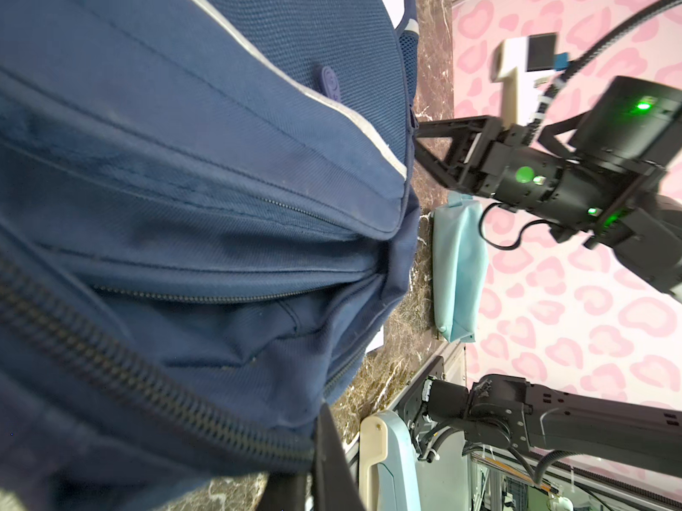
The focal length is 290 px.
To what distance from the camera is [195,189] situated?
72 millimetres

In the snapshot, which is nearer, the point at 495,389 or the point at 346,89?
the point at 346,89

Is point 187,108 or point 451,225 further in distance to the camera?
point 451,225

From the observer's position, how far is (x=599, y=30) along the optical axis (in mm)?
616

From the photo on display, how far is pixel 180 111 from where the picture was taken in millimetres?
66

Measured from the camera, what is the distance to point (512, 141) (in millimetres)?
279

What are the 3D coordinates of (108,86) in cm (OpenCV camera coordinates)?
(-4.9, -3.4, 5.5)

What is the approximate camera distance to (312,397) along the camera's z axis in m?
0.086

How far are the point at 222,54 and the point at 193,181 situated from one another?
34 mm

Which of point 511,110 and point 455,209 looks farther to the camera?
point 455,209

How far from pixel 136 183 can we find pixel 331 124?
0.241 ft

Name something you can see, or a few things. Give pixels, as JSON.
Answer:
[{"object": "heavy zipper", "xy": [99, 353]}]

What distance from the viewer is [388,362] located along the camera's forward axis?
0.412 metres

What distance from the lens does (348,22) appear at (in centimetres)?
14.3

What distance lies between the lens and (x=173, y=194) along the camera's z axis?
69mm

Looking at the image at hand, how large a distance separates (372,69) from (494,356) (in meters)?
0.787

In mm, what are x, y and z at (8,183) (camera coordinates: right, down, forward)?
(-67, -14, 49)

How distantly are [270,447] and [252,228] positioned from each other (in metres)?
0.058
